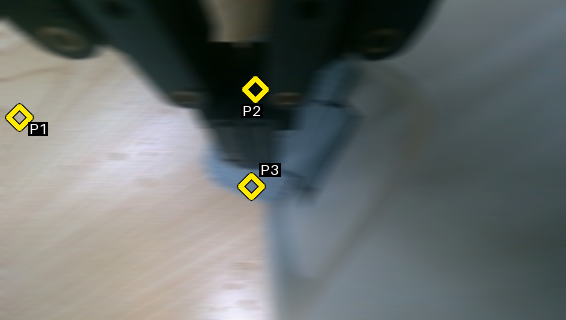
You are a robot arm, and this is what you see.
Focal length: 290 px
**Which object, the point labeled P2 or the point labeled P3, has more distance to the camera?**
My answer is the point labeled P3.

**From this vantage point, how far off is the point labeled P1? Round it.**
4 in, roughly.

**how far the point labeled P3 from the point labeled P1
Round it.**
About 4 in apart.

